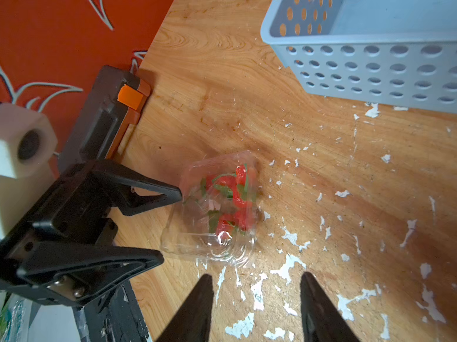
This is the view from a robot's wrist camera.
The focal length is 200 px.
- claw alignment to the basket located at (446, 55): 10.7 cm to the right, 9.3 cm up.
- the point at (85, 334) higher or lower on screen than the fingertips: Lower.
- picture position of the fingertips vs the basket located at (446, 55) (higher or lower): Lower.
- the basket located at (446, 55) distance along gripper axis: 6.7 cm.
